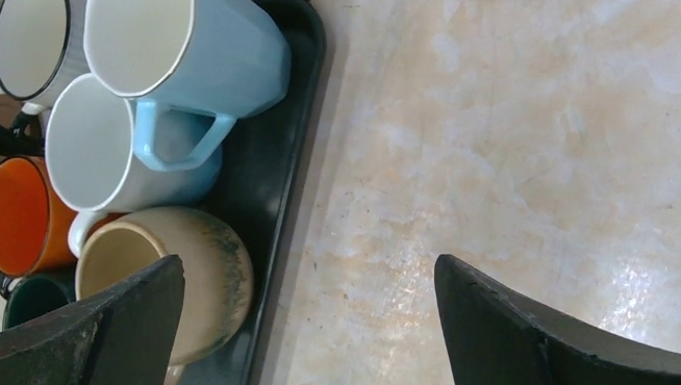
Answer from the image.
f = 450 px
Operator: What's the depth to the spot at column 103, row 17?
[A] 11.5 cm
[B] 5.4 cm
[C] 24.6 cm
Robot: C
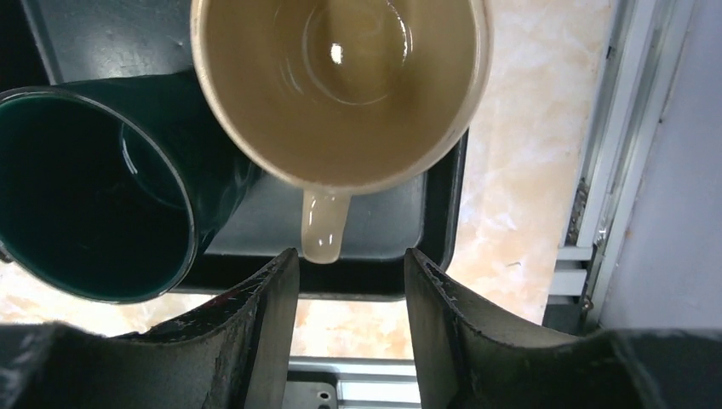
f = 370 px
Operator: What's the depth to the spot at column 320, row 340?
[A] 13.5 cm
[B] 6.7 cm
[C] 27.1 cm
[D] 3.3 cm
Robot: C
